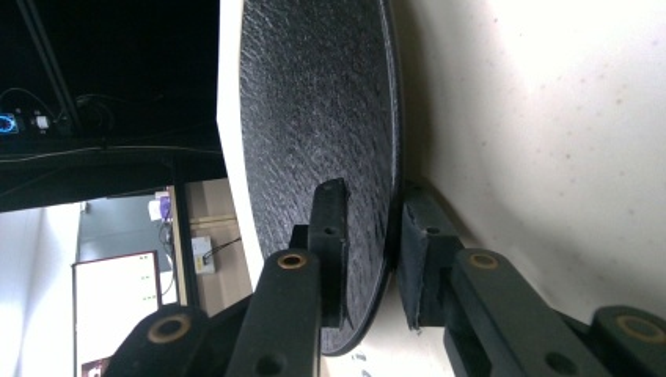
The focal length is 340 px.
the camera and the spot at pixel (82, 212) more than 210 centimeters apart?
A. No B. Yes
B. Yes
